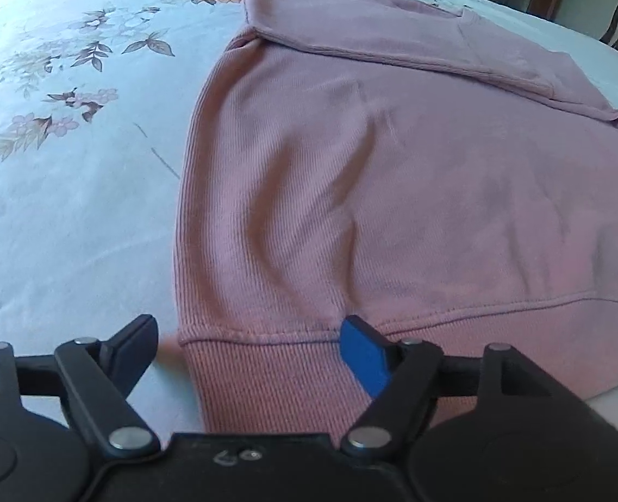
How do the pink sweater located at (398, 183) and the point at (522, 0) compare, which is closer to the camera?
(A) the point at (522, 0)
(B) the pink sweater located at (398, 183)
(B) the pink sweater located at (398, 183)

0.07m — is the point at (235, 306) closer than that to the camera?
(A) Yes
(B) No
(B) No

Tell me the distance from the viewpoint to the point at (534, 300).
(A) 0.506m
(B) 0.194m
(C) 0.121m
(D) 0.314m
(B) 0.194m

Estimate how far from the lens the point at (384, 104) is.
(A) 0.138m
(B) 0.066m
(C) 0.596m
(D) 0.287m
(D) 0.287m

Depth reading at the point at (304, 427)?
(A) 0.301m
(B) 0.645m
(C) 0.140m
(C) 0.140m

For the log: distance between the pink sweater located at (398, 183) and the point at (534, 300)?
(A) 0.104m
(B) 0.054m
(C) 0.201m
(A) 0.104m

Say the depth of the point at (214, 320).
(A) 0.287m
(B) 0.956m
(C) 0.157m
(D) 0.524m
(C) 0.157m

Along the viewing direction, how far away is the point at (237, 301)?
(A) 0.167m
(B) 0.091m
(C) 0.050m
(A) 0.167m

